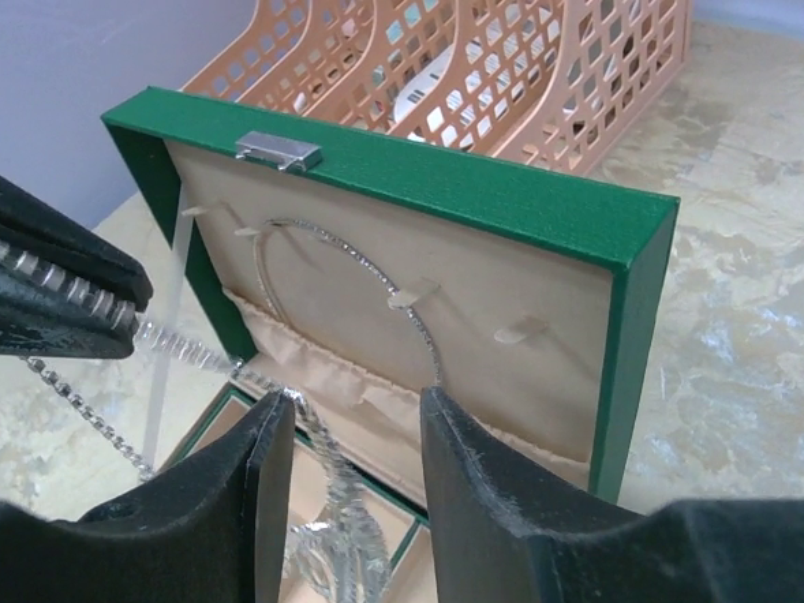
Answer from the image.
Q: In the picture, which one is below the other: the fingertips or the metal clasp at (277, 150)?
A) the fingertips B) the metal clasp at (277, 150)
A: A) the fingertips
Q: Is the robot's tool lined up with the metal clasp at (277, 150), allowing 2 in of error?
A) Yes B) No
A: A) Yes
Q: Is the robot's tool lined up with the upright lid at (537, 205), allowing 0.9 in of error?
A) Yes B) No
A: B) No
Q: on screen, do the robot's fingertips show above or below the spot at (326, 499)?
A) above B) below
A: A) above
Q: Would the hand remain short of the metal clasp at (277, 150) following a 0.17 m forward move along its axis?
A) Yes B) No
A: B) No
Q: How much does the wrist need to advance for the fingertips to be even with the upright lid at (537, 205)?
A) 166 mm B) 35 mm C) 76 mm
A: B) 35 mm
